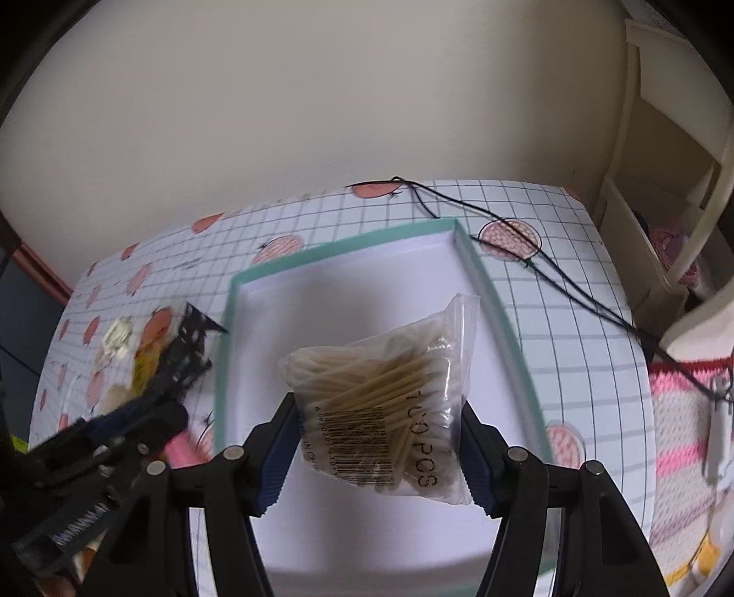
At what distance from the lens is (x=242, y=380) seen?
23.0 centimetres

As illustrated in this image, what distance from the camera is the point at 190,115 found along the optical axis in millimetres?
263

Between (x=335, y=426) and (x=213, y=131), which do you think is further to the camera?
(x=213, y=131)

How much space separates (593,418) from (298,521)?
234 millimetres

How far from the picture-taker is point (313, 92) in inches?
10.15

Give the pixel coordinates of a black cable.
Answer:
(550, 276)

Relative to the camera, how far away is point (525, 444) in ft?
0.531

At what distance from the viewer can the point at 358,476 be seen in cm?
9.8

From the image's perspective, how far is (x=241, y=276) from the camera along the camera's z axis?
0.852 feet

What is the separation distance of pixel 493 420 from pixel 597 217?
0.402 metres

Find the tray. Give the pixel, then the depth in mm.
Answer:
(348, 257), 263 mm

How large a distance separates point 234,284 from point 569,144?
45.4 cm

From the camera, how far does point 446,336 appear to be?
96 millimetres

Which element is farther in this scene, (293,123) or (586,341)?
(293,123)

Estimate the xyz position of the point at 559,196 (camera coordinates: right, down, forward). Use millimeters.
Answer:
(238, -160, 276)

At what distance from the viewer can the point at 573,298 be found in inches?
8.25

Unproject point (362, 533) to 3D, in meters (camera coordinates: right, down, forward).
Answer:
(-0.007, 0.144, 0.154)

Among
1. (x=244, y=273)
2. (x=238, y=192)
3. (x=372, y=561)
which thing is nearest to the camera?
(x=372, y=561)

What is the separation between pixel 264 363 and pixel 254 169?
0.299 meters
